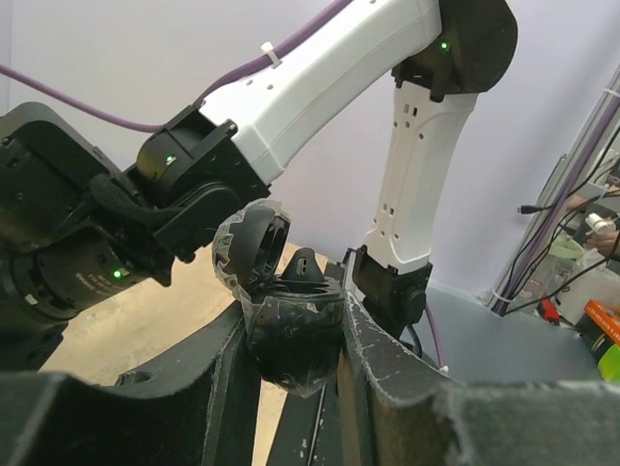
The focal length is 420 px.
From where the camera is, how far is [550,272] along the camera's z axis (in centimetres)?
77.6

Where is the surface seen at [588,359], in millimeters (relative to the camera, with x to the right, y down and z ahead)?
(492, 224, 712)

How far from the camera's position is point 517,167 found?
2.308ft

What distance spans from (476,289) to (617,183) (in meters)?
0.301

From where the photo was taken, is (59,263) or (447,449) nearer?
(447,449)

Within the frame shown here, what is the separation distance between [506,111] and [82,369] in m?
0.691

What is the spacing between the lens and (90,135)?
2.673 feet

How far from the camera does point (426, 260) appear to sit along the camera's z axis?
460 mm

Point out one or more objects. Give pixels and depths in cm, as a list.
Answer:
- black charging case [293,334]: 11.1 cm

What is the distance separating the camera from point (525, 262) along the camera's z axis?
74.1cm

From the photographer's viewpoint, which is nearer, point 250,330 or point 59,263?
point 250,330

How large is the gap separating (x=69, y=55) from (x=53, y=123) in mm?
694

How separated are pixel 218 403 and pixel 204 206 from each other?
0.187 metres

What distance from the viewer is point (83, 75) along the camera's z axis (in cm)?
77.7

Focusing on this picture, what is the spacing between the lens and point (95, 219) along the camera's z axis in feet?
0.787

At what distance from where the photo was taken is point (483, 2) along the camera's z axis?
11.54 inches

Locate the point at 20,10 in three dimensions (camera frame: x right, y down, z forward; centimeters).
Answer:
(-52.0, -40.1, 75.5)

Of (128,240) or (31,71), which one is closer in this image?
(128,240)
